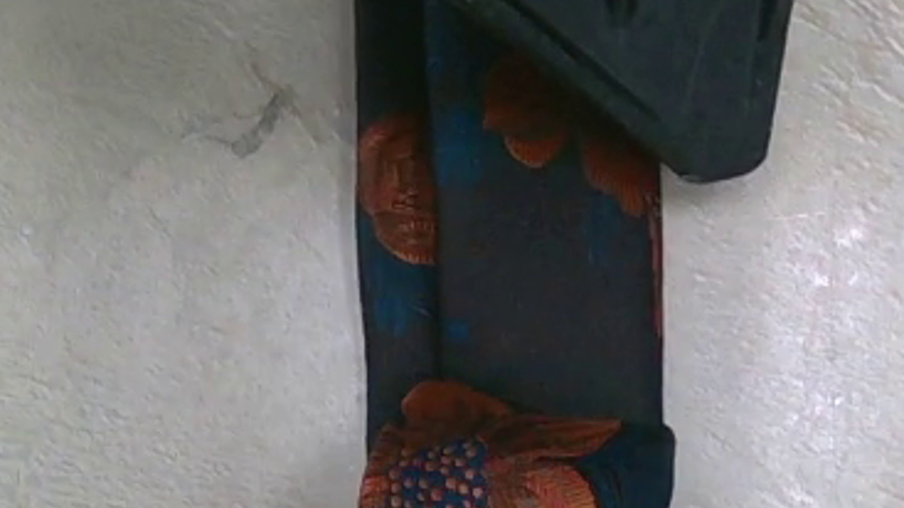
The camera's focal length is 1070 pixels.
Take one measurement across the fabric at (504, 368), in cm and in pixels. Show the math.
Physical span ≈ 4.3 cm
Opposite edges: (368, 368), (658, 368)
Span in pixels = 658 - 368 = 290 px
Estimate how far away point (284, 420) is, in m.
0.156
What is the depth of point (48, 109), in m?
0.157
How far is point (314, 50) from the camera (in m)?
0.163
